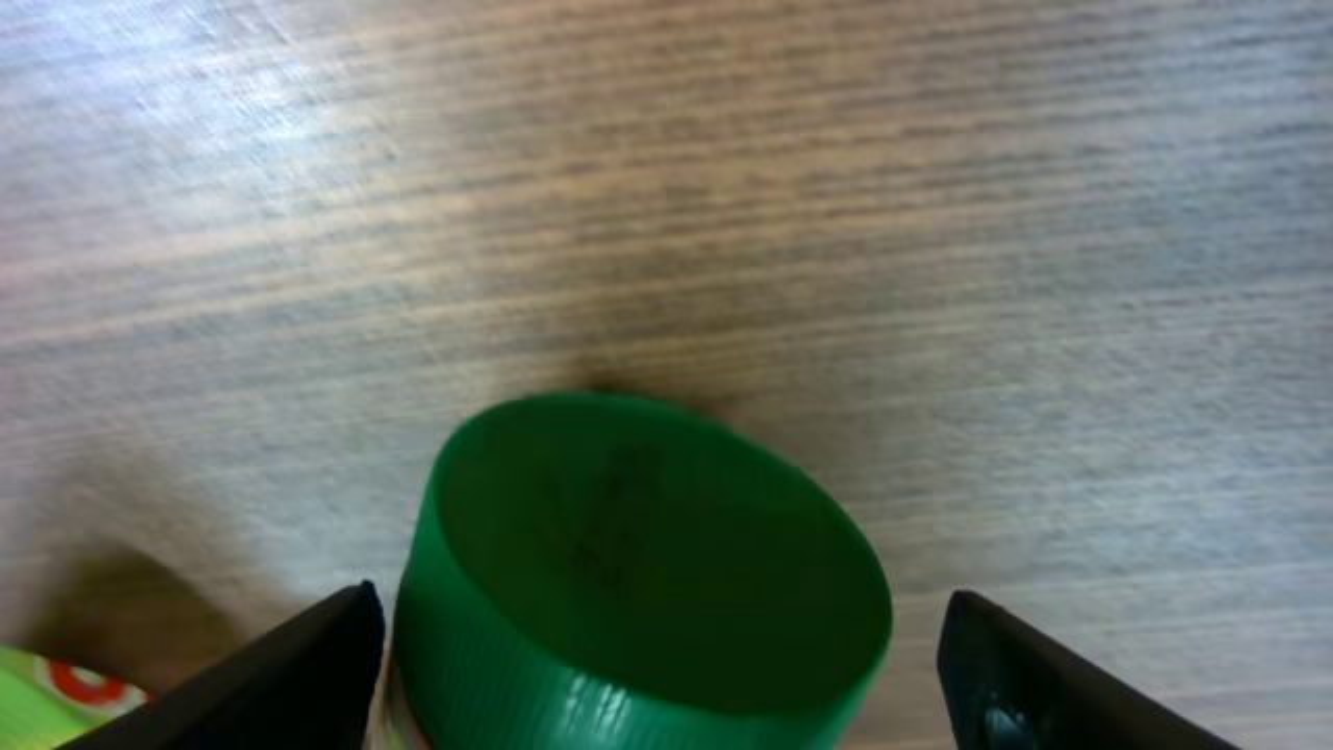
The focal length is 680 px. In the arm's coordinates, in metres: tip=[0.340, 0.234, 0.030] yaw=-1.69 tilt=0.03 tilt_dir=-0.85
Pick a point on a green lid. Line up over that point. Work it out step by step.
Green lid: at (646, 611)
Where the gripper would land: (656, 470)
Offset right in the image ≈ -0.001 m
Offset up in the image ≈ 0.016 m, ignoring height (the point only appears below the landing spot because of the viewpoint)
Image right, in the arm's axes = (cos(yaw), sin(yaw)) = (cos(-1.69), sin(-1.69)) = (-0.119, -0.993)
Image up, in the arm's axes = (-sin(yaw), cos(yaw)) = (0.993, -0.119)
Move = offset right * image right + offset up * image up = -0.001 * (-0.119, -0.993) + 0.016 * (0.993, -0.119) = (0.016, -0.001) m
Target = tip + move = (0.340, 0.234) + (0.016, -0.001) = (0.356, 0.233) m
Length of the move = sqrt(0.016^2 + (-0.001)^2) = 0.016 m
Lined up to begin with (within 0.02 m)? 0.016 < 0.02, so yes
